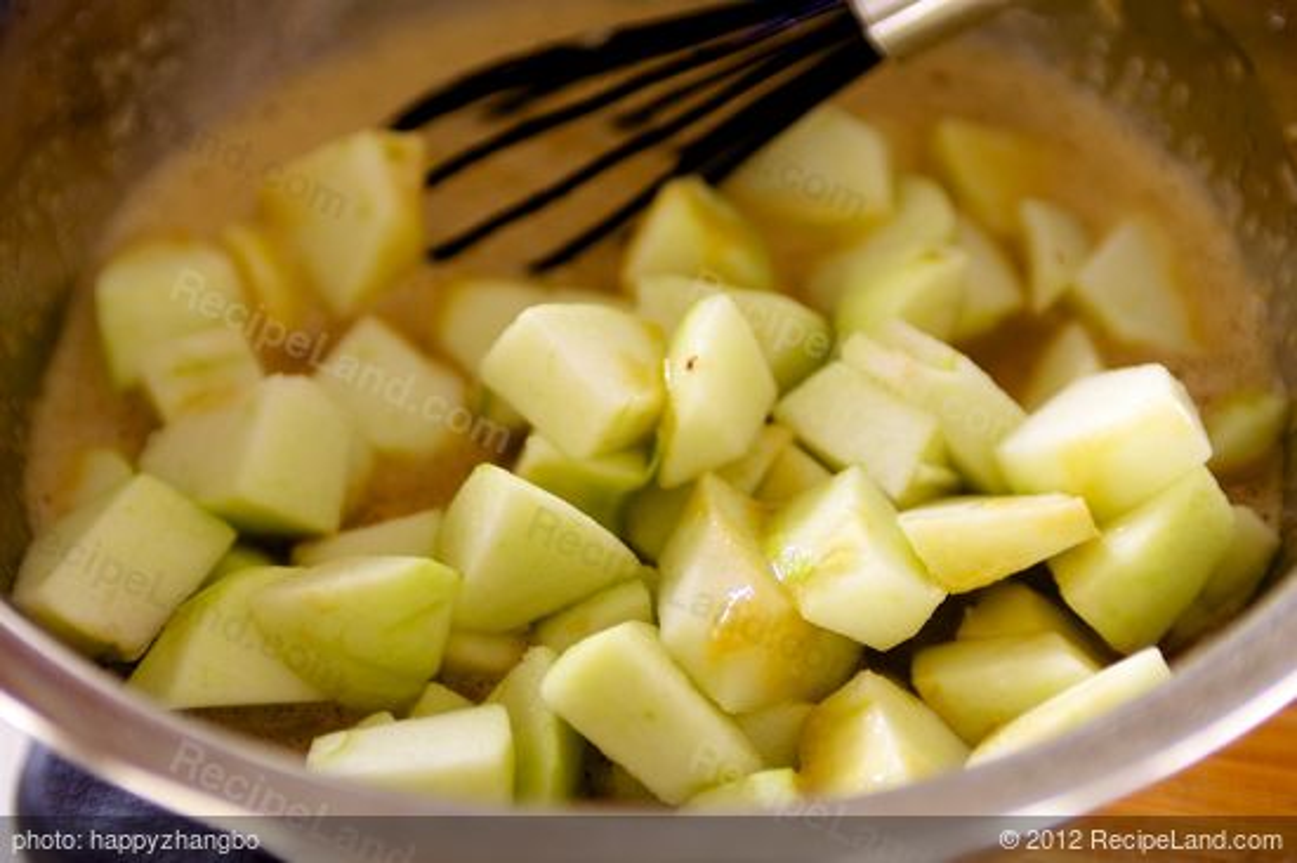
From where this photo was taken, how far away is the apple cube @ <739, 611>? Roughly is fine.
About 33 centimetres from the camera.
